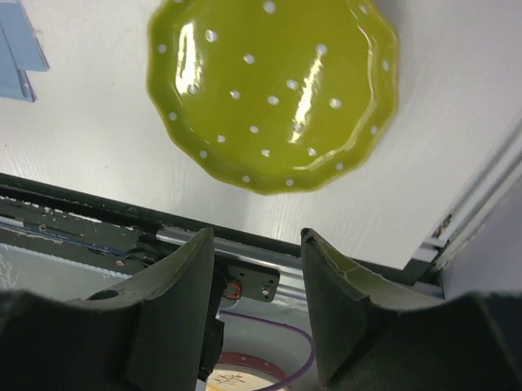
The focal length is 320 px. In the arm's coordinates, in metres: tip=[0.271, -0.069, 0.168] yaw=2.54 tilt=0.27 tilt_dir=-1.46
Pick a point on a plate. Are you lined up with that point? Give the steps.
Plate: at (273, 90)
Going straight down, the gripper lands at: (289, 105)
Error right in the picture ≈ -0.014 m
Error up in the picture ≈ 0.011 m
Picture right, in the arm's axes = (cos(yaw), sin(yaw)) = (cos(2.54), sin(2.54)) = (-0.824, 0.566)
Picture up, in the arm's axes = (-sin(yaw), cos(yaw)) = (-0.566, -0.824)
Move = error right × picture right + error up × picture up = -0.014 × (-0.824, 0.566) + 0.011 × (-0.566, -0.824) = (0.005, -0.017) m
New position = tip + move = (0.271, -0.069) + (0.005, -0.017) = (0.276, -0.086) m
Distance to move = √(0.005² + (-0.017)²) = 0.018 m
Lined up (within 0.02 m)? 0.018 < 0.02, so yes
